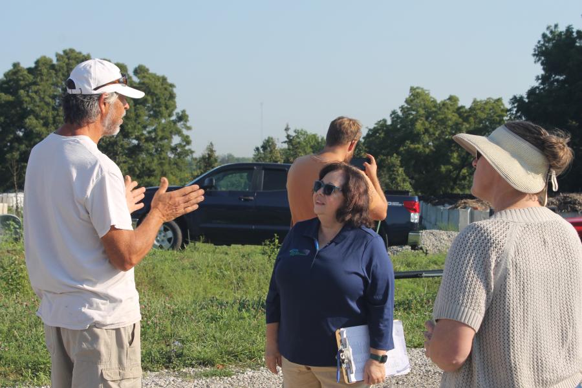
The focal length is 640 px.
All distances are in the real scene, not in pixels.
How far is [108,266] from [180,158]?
62.3 meters

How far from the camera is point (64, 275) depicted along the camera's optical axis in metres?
2.80

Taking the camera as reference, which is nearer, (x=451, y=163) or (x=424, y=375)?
(x=424, y=375)

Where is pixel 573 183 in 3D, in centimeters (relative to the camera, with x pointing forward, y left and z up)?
(3350, -1466, 55)

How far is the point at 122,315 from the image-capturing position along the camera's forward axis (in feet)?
9.29

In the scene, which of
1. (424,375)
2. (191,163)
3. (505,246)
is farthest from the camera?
(191,163)

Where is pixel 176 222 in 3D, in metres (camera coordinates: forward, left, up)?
(12.89, 2.28, -0.56)

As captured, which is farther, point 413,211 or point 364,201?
point 413,211

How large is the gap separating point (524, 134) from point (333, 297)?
1.23m

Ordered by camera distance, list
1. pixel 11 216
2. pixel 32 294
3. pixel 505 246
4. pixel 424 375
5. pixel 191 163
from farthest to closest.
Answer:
pixel 191 163 > pixel 11 216 > pixel 32 294 > pixel 424 375 > pixel 505 246

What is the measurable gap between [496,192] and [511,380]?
2.19ft

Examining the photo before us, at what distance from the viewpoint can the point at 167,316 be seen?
659 centimetres

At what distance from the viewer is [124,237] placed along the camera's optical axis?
277 centimetres

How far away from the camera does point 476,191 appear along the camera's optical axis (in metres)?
2.49

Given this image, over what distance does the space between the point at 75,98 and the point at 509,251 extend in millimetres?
1999

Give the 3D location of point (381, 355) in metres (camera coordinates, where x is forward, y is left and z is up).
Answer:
(3.16, -0.44, -0.79)

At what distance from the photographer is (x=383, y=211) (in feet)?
13.0

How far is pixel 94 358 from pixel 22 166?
57.0 meters

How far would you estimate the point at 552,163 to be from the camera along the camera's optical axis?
237 centimetres

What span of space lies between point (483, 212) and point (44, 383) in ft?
47.0

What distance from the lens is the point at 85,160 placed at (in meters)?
2.78

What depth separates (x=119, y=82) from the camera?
308 centimetres

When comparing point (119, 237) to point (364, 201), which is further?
point (364, 201)
